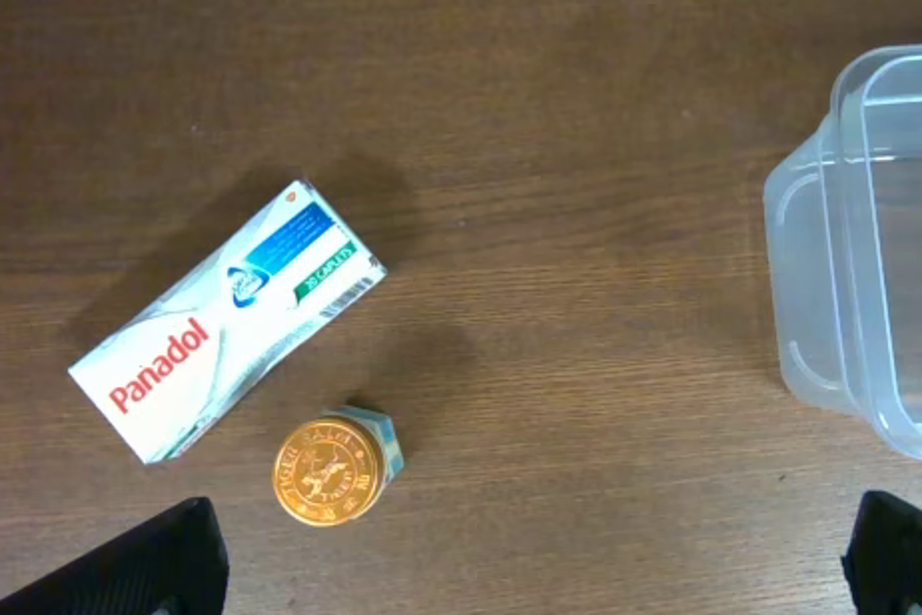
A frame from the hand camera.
How far apart sideways are the gripper tips and the white Panadol box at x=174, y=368, and in what direction (meters)? Number only. Positive means right.
-0.145
What's the sideways correction so the jaws line up with the small gold-lidded jar (meters)? Number only. Count right as positive.
-0.074
By how much should the gripper move forward to bring its tips level with the white Panadol box (meters)? Number only.
0.145
